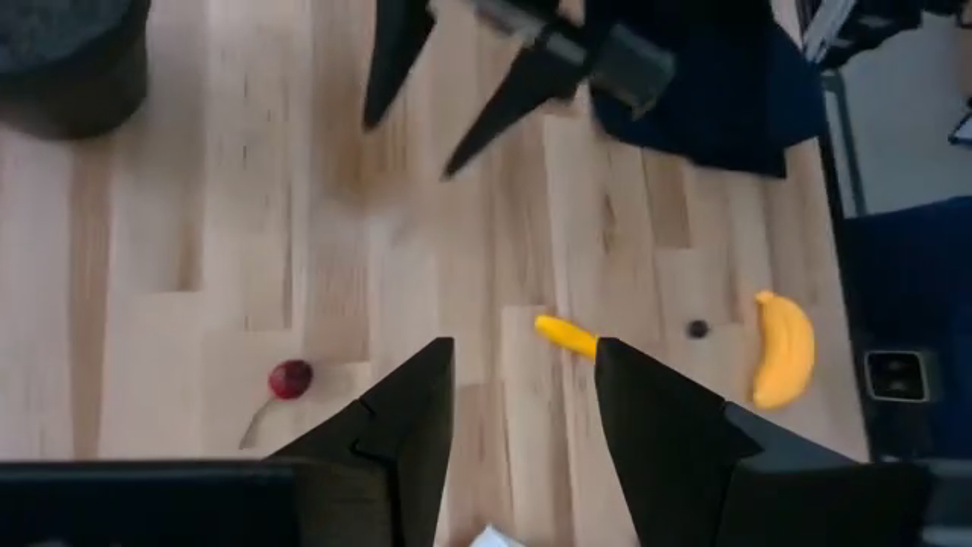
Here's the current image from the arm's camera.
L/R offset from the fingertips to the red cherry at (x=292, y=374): Left by 0.116 metres
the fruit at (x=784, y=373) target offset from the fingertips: Right by 0.225 metres; down by 0.150 metres; forward by 0.246 metres
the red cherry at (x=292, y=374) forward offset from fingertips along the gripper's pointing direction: 0.133 metres
